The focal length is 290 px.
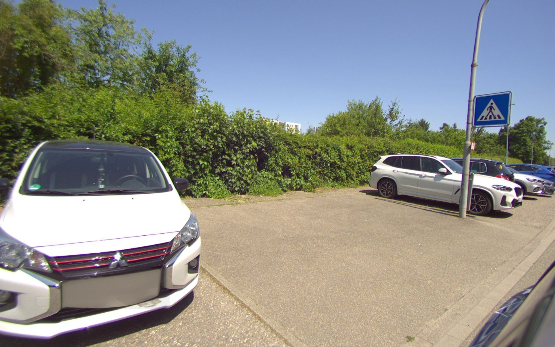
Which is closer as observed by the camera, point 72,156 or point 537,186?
point 72,156

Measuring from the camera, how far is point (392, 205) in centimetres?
883

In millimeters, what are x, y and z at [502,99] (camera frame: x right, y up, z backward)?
(5696, 1694, -7157)

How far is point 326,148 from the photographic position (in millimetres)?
12149

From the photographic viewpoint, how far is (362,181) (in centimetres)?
1396

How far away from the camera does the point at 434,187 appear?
9.44 metres

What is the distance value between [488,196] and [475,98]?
8.80 feet

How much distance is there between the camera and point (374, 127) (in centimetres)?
1820

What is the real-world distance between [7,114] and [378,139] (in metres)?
14.6

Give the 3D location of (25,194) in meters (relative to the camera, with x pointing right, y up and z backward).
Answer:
(-2.16, -0.20, -2.50)

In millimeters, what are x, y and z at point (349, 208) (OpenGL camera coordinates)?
(2063, -1012, -7875)

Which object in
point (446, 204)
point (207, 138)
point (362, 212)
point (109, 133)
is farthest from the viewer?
point (446, 204)

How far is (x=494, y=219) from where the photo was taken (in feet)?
25.0

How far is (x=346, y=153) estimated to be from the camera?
12.5m

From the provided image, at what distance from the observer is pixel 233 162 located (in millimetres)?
8820

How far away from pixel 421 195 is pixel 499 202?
2.17 m

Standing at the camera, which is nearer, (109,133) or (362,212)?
(109,133)

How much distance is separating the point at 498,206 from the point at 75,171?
33.1ft

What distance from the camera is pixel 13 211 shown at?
231cm

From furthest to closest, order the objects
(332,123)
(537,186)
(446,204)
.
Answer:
(332,123) → (537,186) → (446,204)

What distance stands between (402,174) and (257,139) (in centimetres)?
532

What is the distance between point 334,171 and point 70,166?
10.2m

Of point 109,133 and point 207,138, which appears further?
point 207,138
